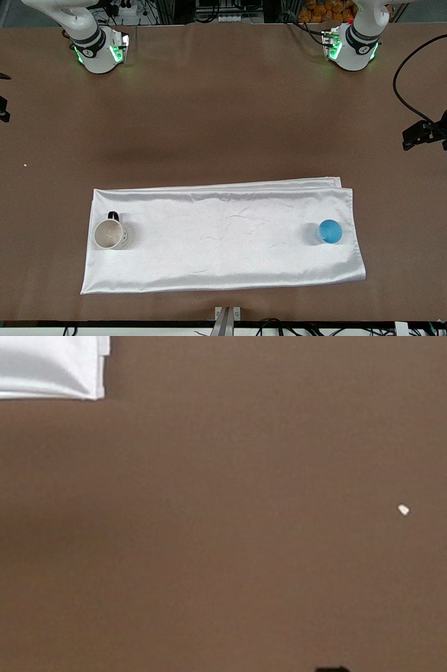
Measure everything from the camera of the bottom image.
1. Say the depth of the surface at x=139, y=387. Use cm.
About 60.1 cm.
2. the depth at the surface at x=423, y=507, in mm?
Maybe 658 mm.
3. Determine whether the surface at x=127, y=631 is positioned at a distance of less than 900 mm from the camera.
Yep.
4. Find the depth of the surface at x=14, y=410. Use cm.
59.3 cm or so.
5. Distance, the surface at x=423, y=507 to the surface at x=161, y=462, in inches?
About 9.9 in.
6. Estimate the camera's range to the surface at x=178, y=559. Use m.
Looks like 0.642 m.
